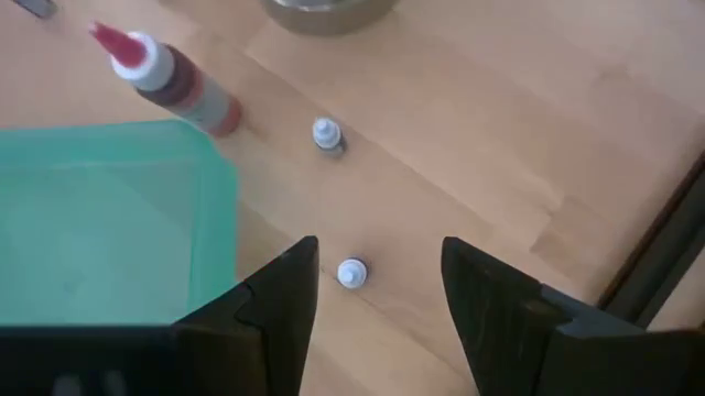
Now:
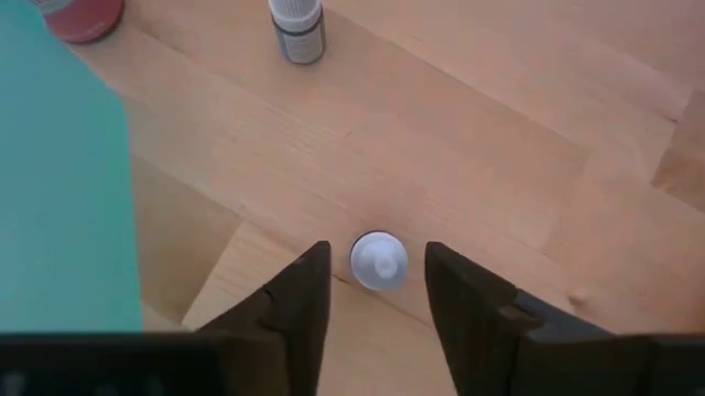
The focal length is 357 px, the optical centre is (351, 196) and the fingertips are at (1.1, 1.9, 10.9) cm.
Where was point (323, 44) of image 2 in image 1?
[342, 149]
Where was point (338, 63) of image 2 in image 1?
[351, 158]
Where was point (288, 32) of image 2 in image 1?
[322, 148]
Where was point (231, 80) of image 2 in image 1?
[293, 164]
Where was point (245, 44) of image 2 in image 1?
[302, 143]
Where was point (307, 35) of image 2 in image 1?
[332, 150]
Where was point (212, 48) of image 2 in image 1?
[284, 144]
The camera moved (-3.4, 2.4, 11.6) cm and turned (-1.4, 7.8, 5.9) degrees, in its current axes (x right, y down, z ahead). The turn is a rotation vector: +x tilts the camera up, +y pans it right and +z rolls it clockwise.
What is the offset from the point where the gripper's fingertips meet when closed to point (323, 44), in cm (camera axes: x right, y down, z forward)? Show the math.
In image 1: (342, 149)
Lens distortion: small
Without the rotation = (342, 149) rotated by (1.4, -7.8, -5.9) degrees = (288, 143)
Parallax in y = 143 − 44 = 99 px
Pixels from centre = 143 − 196 = -53 px
Depth = (focal length × move down − pixels from centre × move ahead) / parallax = (357 × 2.4 − (-53) × 11.6) / 99 = (856.8 − (-614.8)) / 99 = 1471.6 / 99 = 14.9 cm
Right of the camera = (x − centre x) × depth / focal length = (323 − 351) × 14.9 / 357 = -1.2 cm
Down from the camera = (y − centre y) × depth / focal length = (44 − 196) × 14.9 / 357 = -6.3 cm
Offset = (right, down, depth) − fingertips = (-1.2, -6.3, 14.9) − (1.1, 1.9, 10.9) = (-2.3, -8.2, 4.0) cm
Is that point where the fingertips would close? no
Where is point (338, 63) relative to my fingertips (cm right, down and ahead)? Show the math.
In image 1: (351, 158)
Lens distortion: small
Without the rotation = (351, 158) rotated by (1.4, -7.8, -5.9) degrees = (298, 151)
Parallax in y = 151 − 63 = 88 px
Pixels from centre = 151 − 196 = -45 px
Depth = (focal length × move down − pixels from centre × move ahead) / parallax = (357 × 2.4 − (-45) × 11.6) / 88 = (856.8 − (-522)) / 88 = 1378.8 / 88 = 15.7 cm
Right of the camera = (x − centre x) × depth / focal length = (338 − 351) × 15.7 / 357 = -0.6 cm
Down from the camera = (y − centre y) × depth / focal length = (63 − 196) × 15.7 / 357 = -5.8 cm
Offset = (right, down, depth) − fingertips = (-0.6, -5.8, 15.7) − (1.1, 1.9, 10.9) = (-1.7, -7.7, 4.8) cm
Is that point where the fingertips would close? no
